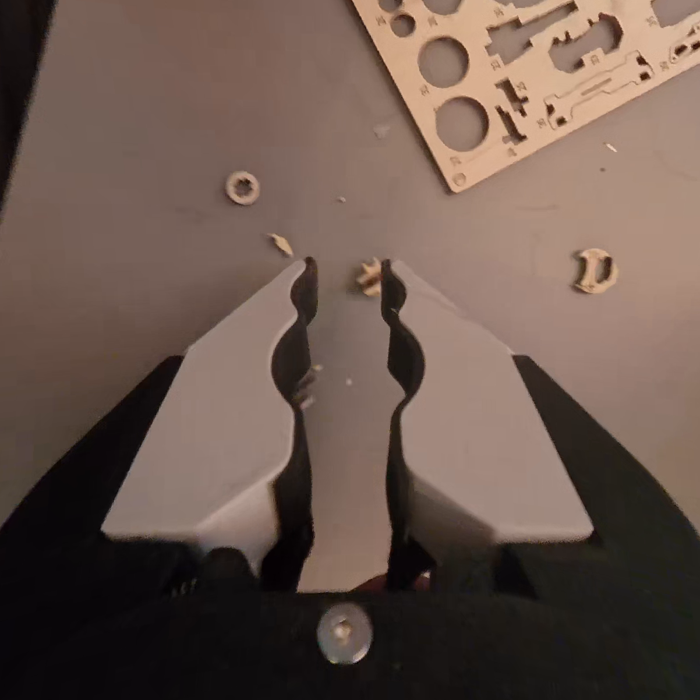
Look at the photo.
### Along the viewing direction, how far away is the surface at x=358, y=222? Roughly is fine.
18 cm

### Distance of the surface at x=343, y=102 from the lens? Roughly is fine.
18 cm

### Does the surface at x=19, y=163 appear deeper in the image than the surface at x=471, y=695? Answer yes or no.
Yes

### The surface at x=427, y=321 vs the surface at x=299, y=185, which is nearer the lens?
The surface at x=427, y=321

